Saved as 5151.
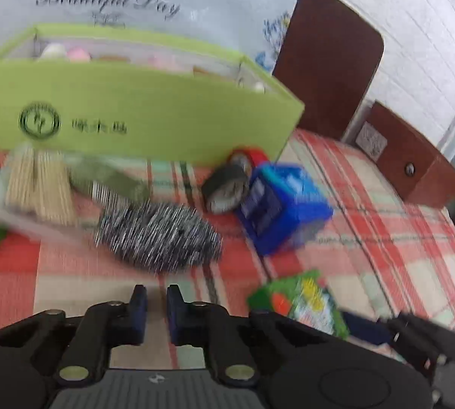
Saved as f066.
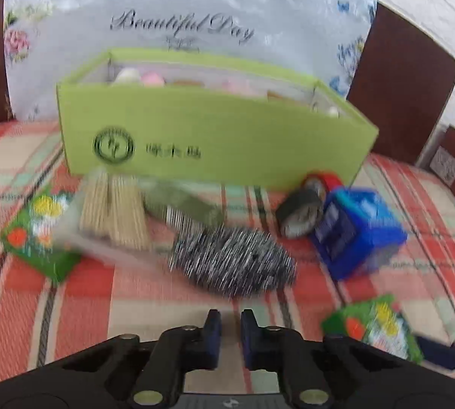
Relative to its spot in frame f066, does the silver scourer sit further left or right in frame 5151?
left
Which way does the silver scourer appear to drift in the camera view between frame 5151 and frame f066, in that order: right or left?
right
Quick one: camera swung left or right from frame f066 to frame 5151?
right
